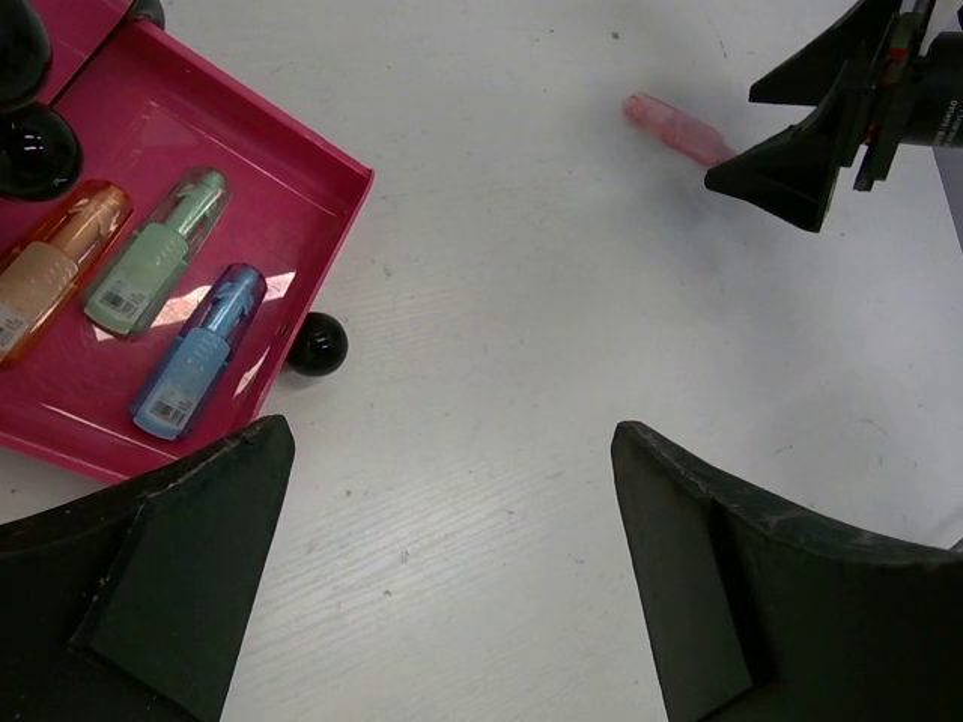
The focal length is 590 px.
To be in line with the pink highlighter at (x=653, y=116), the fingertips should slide 132mm to the right.
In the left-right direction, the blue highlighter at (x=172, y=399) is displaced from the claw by 119mm to the left.
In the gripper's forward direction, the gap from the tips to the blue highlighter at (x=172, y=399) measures 62mm.
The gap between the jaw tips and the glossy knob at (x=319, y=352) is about 135mm.
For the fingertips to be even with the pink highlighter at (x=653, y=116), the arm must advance 317mm.
